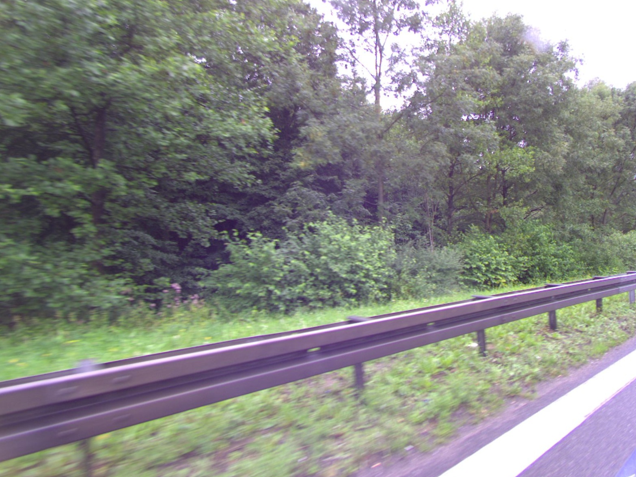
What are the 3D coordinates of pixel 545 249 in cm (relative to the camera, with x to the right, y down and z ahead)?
(930, 45, 1604)

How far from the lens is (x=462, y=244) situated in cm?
1437

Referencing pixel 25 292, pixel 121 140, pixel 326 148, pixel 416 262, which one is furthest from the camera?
pixel 416 262

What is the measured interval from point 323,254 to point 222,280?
254cm

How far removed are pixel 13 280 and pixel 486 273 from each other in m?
12.9

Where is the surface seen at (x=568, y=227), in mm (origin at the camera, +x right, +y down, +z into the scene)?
(11156, -447, 17359)

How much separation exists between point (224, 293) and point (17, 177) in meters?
4.60

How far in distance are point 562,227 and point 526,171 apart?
18.4 feet

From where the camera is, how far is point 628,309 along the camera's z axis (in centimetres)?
739

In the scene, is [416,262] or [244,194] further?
[244,194]

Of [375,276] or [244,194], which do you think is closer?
[375,276]

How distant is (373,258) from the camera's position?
1021 cm

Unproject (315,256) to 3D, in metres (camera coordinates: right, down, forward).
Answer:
(-0.06, 0.41, 9.69)

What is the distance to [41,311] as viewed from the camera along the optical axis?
289 inches

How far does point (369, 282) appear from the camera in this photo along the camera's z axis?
992 centimetres

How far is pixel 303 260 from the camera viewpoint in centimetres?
1022

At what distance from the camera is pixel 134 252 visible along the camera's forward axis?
1950 cm

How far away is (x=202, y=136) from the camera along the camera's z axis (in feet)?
30.3

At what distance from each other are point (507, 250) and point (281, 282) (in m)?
9.16

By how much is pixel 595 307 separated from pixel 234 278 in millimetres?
7527

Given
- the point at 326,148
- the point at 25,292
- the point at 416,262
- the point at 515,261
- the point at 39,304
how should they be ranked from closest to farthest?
the point at 39,304
the point at 25,292
the point at 326,148
the point at 416,262
the point at 515,261

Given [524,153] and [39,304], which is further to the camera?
[524,153]

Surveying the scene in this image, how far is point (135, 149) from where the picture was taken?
30.9 feet
